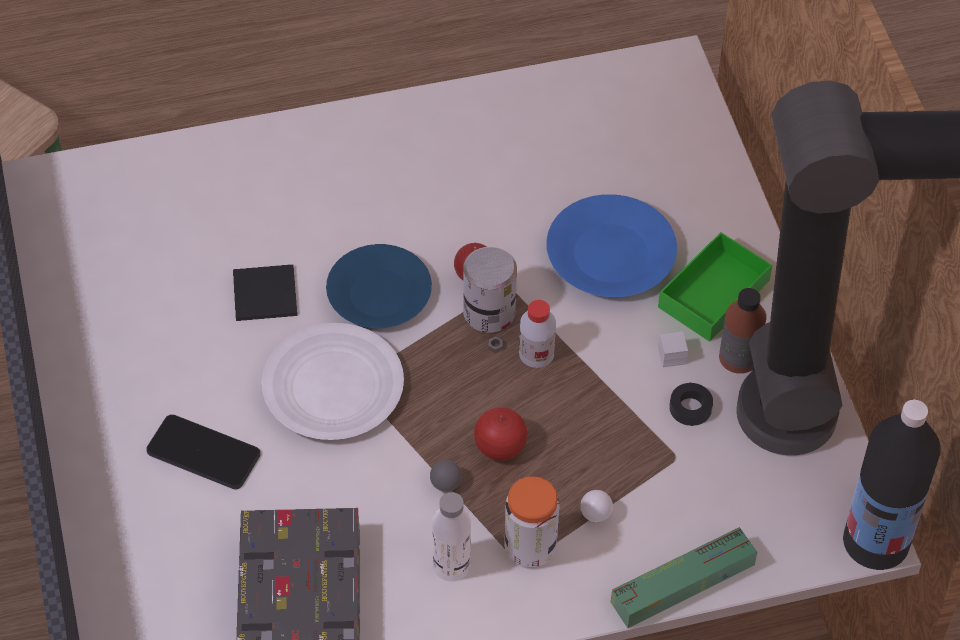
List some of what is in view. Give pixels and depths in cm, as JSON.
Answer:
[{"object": "ball", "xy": [596, 506], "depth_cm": 291.1}, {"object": "plate", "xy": [332, 381], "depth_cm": 306.9}]

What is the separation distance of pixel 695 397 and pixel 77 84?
5.616ft

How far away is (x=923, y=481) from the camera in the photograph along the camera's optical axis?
274.1 centimetres

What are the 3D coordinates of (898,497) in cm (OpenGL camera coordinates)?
(52.1, -22.1, -276.0)

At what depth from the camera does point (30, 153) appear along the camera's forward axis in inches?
140.58

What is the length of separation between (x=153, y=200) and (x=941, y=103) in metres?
1.707

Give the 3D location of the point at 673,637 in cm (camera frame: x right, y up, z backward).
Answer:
(31.2, -51.2, -357.4)

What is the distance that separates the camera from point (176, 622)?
2852mm

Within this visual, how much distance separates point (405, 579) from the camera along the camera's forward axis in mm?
2892

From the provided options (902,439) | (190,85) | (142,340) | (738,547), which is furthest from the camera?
(190,85)

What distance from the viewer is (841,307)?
3.188m

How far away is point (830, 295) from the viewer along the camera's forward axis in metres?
2.775

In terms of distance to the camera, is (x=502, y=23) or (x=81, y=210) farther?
(x=502, y=23)

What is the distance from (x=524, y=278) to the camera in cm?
318.4

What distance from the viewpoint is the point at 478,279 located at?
119.76 inches

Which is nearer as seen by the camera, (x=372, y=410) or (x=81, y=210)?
(x=372, y=410)

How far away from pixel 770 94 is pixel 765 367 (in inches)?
21.88

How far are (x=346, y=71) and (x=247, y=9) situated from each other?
26.0cm
